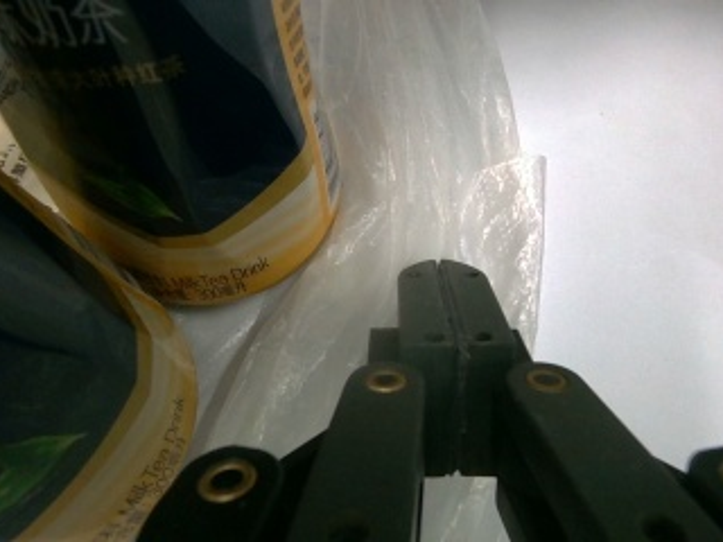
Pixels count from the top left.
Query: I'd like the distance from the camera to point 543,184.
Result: 13.6cm.
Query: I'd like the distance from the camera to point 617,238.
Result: 13.0cm.
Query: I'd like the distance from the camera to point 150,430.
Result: 8.4cm.
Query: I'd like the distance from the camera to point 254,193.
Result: 9.2cm.
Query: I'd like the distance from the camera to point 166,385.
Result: 8.9cm.
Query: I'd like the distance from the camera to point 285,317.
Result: 9.8cm.
